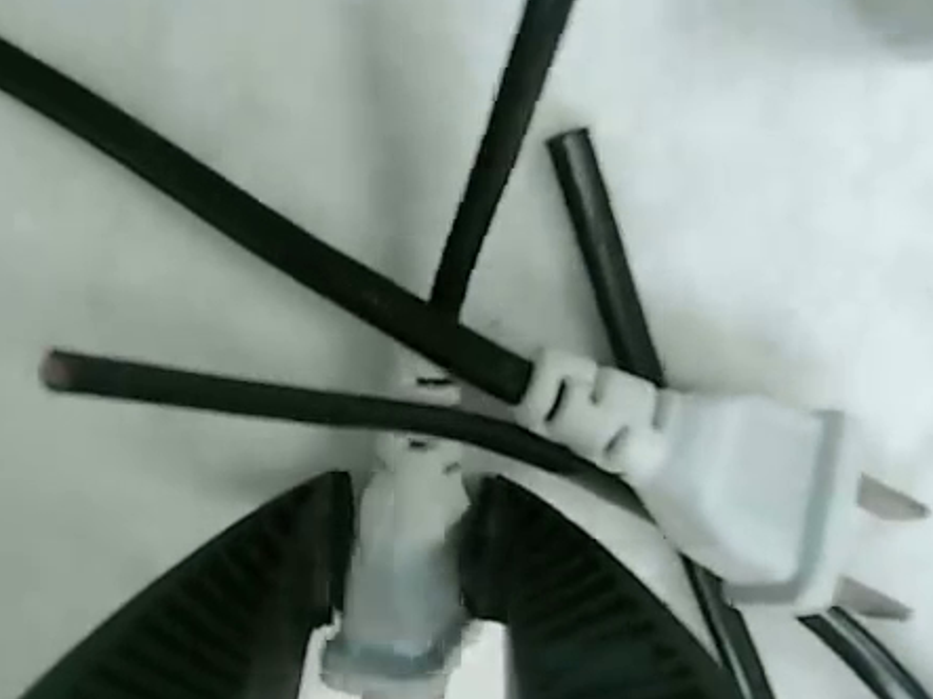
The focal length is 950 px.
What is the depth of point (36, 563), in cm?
13.5
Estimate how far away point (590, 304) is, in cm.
11.7
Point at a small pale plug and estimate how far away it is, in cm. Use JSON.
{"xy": [399, 590], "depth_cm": 11.3}
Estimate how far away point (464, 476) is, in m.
0.125
